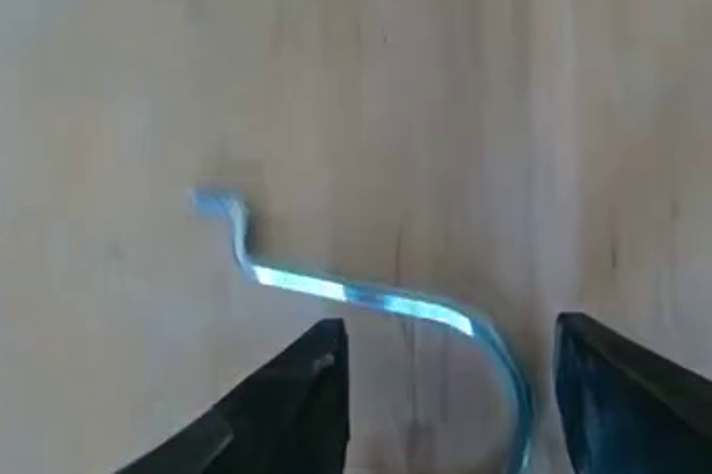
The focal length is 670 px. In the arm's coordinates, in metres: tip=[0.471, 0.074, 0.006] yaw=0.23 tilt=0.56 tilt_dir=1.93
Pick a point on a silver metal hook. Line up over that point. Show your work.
Silver metal hook: pixel (436, 312)
Where the gripper would land: (446, 355)
Error right in the image ≈ -0.001 m
Error up in the image ≈ 0.007 m
Image right, in the arm's axes = (cos(yaw), sin(yaw)) = (cos(0.23), sin(0.23)) = (0.974, 0.228)
Image up, in the arm's axes = (-sin(yaw), cos(yaw)) = (-0.228, 0.974)
Move = error right × image right + error up × image up = -0.001 × (0.974, 0.228) + 0.007 × (-0.228, 0.974) = (-0.003, 0.007) m
New position = tip + move = (0.471, 0.074) + (-0.003, 0.007) = (0.468, 0.081) m
Length of the move = √((-0.003)² + 0.007²) = 0.008 m
Lined up to begin with (within 0.02 m)? 0.008 < 0.02, so yes
